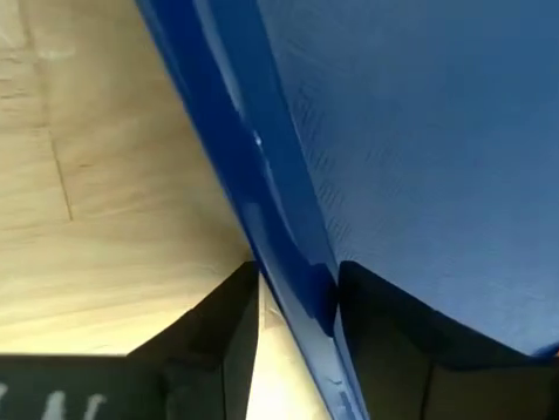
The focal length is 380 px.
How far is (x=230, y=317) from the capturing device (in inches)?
2.76

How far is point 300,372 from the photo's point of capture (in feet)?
0.423

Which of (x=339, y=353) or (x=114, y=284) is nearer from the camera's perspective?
(x=114, y=284)

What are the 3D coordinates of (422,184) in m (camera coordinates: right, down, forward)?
(0.039, -0.007, 0.104)

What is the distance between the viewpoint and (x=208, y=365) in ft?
0.168

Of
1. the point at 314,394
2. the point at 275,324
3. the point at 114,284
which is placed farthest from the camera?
the point at 314,394

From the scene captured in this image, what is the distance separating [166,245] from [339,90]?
0.052 metres

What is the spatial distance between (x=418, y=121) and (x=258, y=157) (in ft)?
0.138

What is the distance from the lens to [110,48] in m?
0.063

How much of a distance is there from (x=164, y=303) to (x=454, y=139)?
0.086m

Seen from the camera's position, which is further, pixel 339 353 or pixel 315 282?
pixel 339 353

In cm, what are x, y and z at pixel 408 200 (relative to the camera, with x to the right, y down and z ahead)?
(3.5, -0.3, 10.5)

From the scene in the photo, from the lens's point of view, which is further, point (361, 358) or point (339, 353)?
point (339, 353)

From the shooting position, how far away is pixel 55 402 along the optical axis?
0.113ft

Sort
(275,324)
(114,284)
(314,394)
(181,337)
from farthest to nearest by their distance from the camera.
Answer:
(314,394)
(275,324)
(114,284)
(181,337)

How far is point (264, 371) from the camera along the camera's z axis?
0.120 metres

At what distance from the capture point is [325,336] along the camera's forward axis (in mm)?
117

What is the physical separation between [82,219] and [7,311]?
2.8cm

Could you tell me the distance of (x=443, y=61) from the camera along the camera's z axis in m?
0.088

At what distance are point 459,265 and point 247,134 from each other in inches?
3.60

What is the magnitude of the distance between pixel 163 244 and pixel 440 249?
85mm

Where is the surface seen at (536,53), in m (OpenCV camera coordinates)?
(0.064, -0.039, 0.097)

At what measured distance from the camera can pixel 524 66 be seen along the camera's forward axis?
0.319ft
